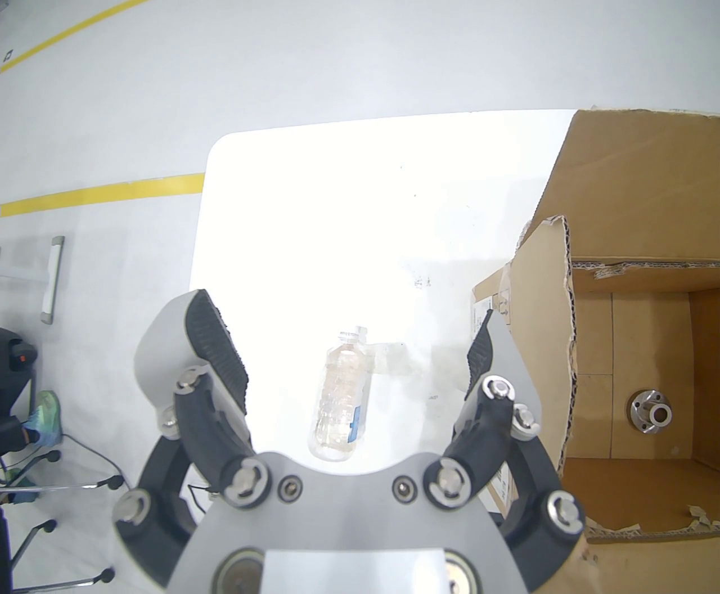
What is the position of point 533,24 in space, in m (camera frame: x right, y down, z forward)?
(0.779, -1.171, 1.013)

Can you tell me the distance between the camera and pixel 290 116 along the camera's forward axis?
1.178 m

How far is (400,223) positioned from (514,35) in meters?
1.314

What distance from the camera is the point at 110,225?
1314 mm

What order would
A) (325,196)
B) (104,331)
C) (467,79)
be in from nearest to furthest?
(325,196) → (467,79) → (104,331)

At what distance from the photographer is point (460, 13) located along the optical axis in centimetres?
107.9

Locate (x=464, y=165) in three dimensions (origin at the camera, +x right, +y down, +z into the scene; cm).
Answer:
(17.7, -20.8, 41.0)

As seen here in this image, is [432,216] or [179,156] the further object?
[179,156]

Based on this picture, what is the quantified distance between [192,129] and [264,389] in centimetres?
144.9

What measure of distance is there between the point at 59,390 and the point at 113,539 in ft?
2.527

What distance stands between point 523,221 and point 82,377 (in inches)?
73.21

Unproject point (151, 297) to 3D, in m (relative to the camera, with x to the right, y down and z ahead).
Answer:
(-0.931, -0.009, 1.220)

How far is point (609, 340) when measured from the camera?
0.342 m

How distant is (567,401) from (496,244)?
31.2 centimetres

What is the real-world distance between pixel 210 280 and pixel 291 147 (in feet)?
0.915

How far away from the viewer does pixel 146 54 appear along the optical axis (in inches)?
55.21

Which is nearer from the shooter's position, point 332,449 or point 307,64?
point 332,449

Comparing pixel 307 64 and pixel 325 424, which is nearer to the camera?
pixel 325 424

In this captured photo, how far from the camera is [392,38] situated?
1125mm

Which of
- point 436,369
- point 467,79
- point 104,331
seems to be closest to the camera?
point 436,369

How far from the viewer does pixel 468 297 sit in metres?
0.389

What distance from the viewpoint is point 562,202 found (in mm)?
182

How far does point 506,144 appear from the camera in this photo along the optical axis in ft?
1.313
